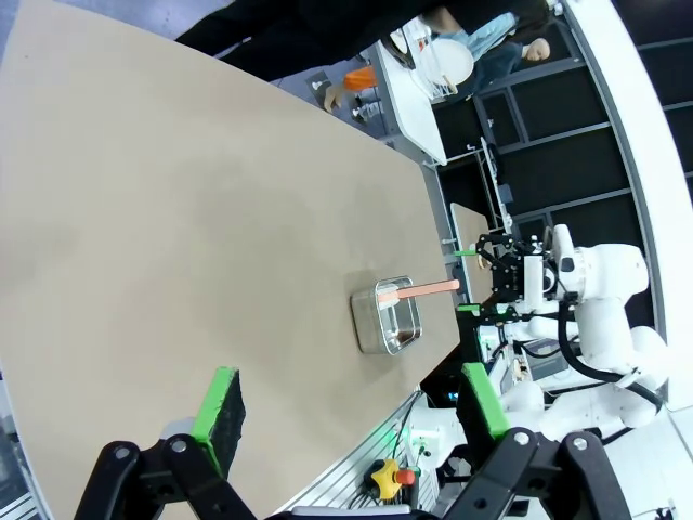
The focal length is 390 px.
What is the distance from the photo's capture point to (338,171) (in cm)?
72.3

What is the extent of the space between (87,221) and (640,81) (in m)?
4.592

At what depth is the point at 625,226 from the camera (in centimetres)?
347.2

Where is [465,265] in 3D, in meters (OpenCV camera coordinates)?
(0.645, -0.001, 2.069)

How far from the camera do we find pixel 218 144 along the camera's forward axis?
460 mm

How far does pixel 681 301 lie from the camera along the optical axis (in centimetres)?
297.8

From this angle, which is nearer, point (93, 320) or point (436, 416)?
point (93, 320)

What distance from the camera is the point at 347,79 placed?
8.541 ft

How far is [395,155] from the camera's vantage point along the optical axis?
103.3 centimetres

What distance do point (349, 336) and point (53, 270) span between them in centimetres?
45.7

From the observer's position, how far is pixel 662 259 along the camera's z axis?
3069 mm

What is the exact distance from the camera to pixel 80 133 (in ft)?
0.968

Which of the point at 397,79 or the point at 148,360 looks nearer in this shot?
the point at 148,360

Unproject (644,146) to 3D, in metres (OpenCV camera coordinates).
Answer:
(3.012, -1.203, 3.022)

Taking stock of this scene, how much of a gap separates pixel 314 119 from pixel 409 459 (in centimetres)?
90.4

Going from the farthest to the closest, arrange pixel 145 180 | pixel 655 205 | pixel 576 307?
pixel 655 205
pixel 576 307
pixel 145 180

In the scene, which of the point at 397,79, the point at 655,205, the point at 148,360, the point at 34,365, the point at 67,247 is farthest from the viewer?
the point at 655,205

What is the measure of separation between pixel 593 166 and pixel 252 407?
14.447 feet

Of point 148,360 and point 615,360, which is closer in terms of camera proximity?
point 148,360

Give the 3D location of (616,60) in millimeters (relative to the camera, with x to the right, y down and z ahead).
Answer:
(2830, -2155, 3007)

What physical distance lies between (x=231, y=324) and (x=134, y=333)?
4.82 inches

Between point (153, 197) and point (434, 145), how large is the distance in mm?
1424

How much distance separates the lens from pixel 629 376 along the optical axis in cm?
56.2
